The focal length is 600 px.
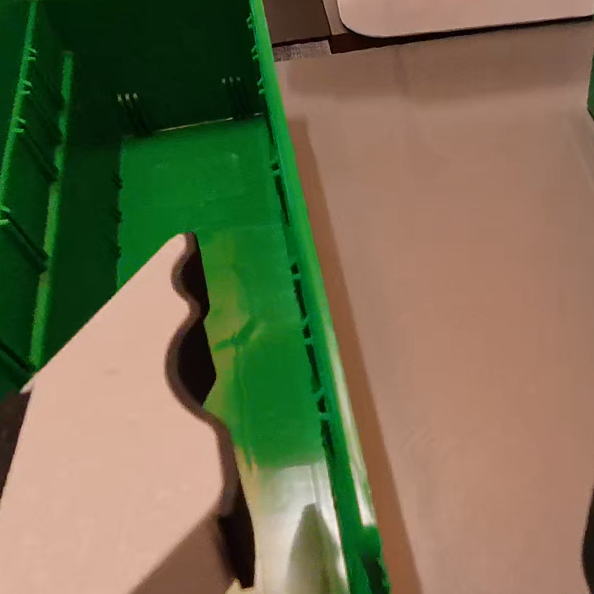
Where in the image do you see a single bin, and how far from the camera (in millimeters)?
[139,10], 307 millimeters

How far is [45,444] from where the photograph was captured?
0.287 feet

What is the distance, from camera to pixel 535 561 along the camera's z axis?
192 millimetres

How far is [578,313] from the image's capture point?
0.242 metres

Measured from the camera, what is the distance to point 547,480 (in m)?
0.206

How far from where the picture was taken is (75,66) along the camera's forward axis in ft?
1.038

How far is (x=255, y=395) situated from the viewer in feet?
0.821

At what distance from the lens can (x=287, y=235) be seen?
0.624 feet

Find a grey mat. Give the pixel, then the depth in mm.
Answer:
(467, 166), 305 mm

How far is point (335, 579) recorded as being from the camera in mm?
203
